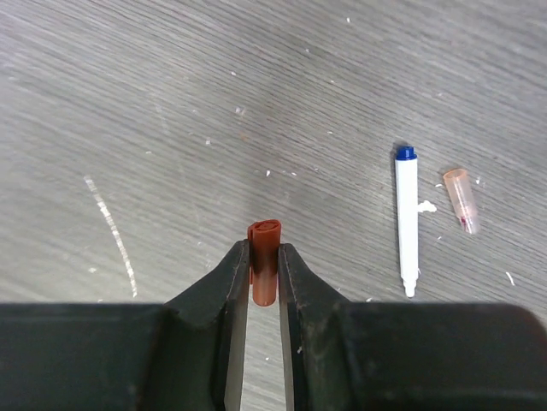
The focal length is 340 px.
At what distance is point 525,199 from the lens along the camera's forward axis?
16.7 centimetres

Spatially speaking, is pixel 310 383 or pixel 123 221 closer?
pixel 310 383

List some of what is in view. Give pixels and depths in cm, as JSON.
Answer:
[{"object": "dark red cap", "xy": [264, 242], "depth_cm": 13.6}]

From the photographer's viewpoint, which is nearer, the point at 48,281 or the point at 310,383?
the point at 310,383

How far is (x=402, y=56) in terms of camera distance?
0.150 m

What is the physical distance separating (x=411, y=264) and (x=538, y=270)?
0.228 ft

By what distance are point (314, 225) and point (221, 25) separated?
10.8 centimetres

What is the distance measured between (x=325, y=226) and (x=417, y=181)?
52 mm

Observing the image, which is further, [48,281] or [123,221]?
[48,281]

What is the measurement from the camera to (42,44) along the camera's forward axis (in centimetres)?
16.3

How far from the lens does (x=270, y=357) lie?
21.9 centimetres

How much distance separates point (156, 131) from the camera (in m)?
0.173

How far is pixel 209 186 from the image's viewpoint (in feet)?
0.593

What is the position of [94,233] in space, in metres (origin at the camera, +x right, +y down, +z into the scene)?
(-0.104, 0.014, 0.198)

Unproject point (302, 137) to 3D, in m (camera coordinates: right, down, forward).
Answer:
(0.017, -0.036, 0.167)

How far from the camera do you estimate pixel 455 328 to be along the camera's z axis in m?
0.032

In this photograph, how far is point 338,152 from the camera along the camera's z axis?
168 mm

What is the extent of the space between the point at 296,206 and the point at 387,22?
0.312ft
